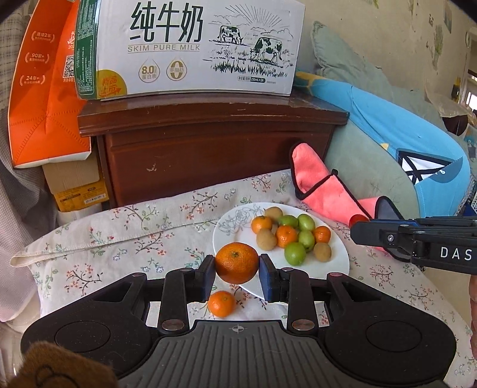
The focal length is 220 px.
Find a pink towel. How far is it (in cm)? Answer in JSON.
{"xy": [325, 191], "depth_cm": 41.6}
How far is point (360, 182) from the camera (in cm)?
42.6
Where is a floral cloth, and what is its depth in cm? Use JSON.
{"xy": [134, 233], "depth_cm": 29.2}
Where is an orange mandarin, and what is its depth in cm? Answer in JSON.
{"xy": [236, 263], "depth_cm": 13.7}
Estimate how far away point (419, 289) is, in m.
0.272
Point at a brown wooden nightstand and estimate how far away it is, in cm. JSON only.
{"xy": [215, 149], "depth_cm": 33.6}
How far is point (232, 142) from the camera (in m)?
0.343
